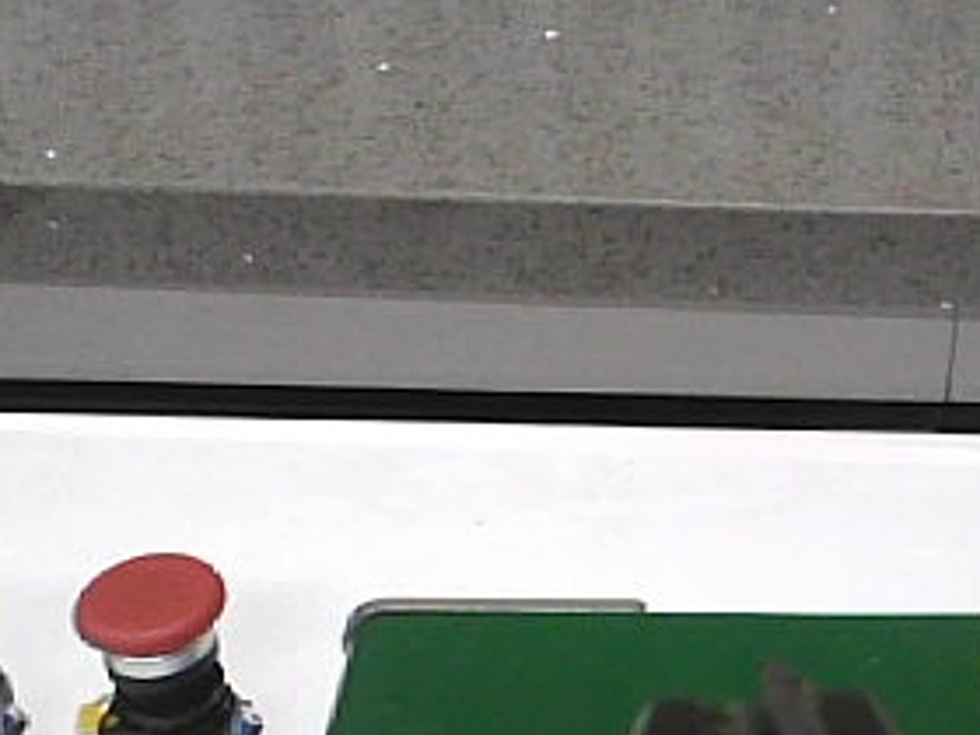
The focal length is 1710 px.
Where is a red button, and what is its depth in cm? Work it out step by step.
Location: (159, 600)
Opposite edges: (78, 605), (222, 605)
Apparent span = 222 - 78 = 144 px
Actual span ≈ 3.6 cm
Depth = focal length · actual span / apparent span = 1710 · 3.6 / 144 = 42.8 cm
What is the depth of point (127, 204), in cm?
60.6
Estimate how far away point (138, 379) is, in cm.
65.4
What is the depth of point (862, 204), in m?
0.600
